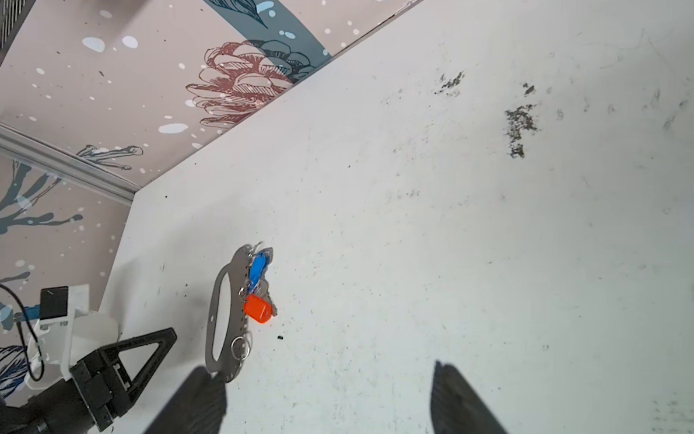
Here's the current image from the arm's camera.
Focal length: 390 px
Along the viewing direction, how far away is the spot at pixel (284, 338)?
43.3 centimeters.

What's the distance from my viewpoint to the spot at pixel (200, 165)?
71.7 centimeters.

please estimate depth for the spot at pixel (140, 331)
64.3 centimeters.

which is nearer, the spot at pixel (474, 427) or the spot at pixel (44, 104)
The spot at pixel (474, 427).

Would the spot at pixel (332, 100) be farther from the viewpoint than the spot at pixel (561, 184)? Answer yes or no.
Yes.

